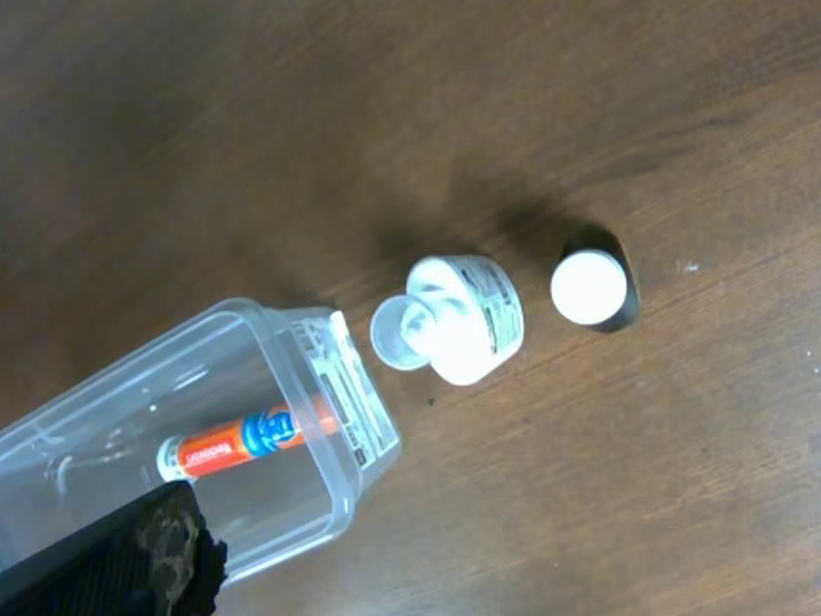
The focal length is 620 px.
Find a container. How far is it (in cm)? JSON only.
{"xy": [279, 376], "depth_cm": 30.4}
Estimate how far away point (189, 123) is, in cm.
42.7
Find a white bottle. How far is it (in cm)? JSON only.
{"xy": [449, 327], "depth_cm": 27.3}
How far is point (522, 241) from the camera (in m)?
0.371
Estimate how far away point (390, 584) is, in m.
0.412
